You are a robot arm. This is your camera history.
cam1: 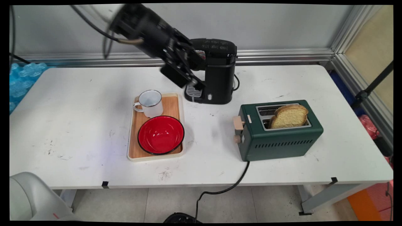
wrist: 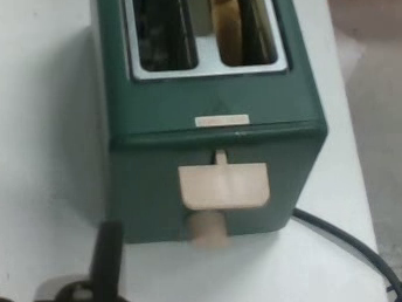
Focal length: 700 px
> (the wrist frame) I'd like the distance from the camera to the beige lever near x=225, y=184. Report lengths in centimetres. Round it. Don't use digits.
forty centimetres
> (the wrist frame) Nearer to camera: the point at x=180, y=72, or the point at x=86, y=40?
the point at x=180, y=72
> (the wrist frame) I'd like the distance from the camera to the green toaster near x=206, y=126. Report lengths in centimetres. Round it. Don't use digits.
forty centimetres
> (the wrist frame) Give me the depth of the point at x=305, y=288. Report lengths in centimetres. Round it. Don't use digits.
fifty-three centimetres
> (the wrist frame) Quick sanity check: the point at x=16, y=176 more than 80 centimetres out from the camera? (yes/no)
no
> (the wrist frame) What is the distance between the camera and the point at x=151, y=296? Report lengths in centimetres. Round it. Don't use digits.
fifty-two centimetres
